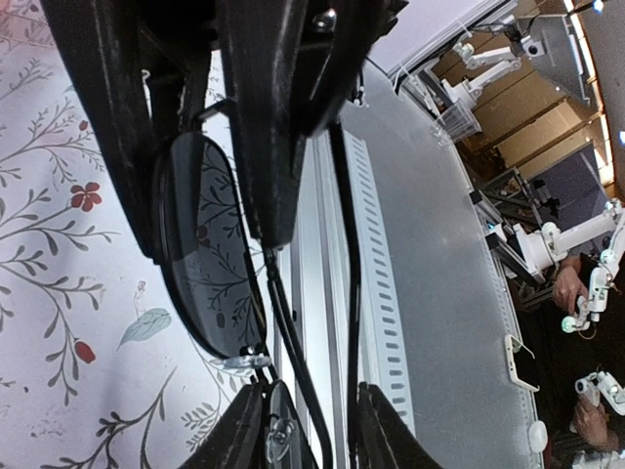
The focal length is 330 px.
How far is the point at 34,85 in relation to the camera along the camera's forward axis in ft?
0.46

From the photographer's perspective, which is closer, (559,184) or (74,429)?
(74,429)

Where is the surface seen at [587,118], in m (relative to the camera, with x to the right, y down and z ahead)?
(4.055, -1.614, 3.503)

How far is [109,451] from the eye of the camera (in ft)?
0.33

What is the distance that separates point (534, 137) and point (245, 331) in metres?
5.38

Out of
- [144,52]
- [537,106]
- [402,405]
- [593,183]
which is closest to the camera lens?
[144,52]

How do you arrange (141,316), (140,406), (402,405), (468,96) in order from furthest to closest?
1. (468,96)
2. (402,405)
3. (141,316)
4. (140,406)

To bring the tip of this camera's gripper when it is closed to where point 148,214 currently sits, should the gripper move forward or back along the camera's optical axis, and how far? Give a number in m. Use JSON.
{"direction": "back", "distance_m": 0.028}

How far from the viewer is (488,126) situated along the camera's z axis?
4330mm

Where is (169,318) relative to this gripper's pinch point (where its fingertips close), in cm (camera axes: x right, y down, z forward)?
(-6.9, -0.8, 5.6)

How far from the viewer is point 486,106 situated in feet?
13.50

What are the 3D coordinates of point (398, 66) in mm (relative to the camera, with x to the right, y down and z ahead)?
(191, -348, 639)

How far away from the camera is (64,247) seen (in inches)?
4.98

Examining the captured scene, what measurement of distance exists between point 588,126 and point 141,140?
5.55 meters

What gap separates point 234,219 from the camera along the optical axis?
77 millimetres

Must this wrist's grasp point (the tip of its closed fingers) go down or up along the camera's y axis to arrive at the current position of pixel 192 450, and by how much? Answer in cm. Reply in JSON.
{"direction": "down", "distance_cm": 5.0}

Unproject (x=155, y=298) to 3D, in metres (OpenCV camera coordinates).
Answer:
(-0.076, 0.034, 0.149)

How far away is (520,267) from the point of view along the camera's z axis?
2.283 ft

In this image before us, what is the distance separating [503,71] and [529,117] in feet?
13.55

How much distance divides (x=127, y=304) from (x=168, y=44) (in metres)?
0.12

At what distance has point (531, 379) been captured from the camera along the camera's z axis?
451mm

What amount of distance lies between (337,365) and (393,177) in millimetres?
264

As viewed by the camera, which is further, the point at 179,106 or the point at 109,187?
the point at 109,187

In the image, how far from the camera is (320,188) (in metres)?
0.29

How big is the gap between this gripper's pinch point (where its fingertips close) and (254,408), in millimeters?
23

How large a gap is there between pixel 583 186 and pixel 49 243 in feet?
12.69

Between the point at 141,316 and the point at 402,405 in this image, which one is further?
the point at 402,405
